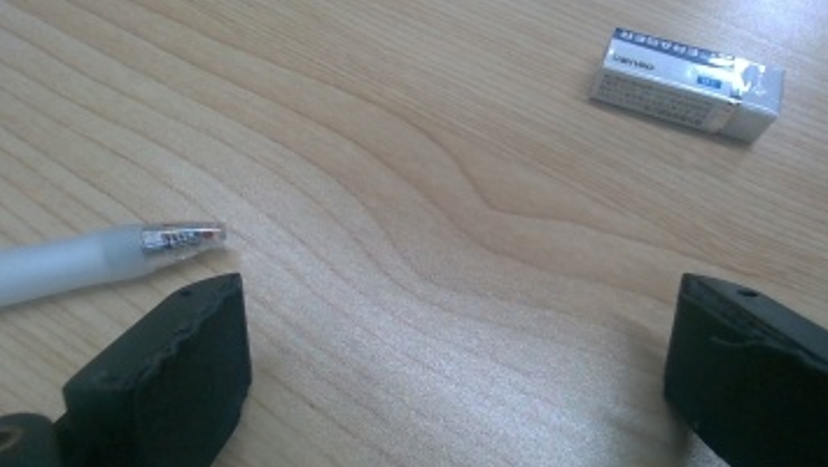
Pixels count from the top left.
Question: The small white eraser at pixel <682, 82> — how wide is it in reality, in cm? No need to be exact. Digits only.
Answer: 2

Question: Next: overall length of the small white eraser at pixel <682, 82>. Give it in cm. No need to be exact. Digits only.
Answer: 4

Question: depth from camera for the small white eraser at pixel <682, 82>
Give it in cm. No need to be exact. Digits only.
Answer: 13

